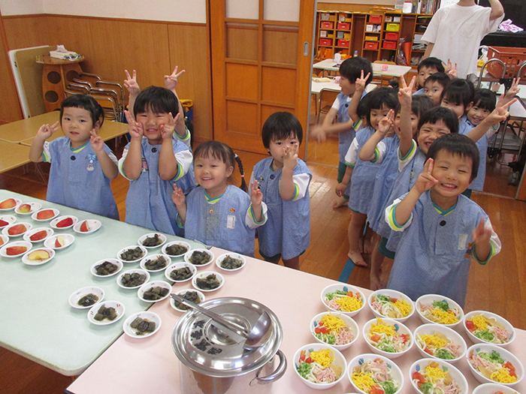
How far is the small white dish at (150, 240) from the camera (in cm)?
158.5
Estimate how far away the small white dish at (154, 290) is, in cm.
131.2
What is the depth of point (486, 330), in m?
1.17
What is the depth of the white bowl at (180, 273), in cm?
140.5
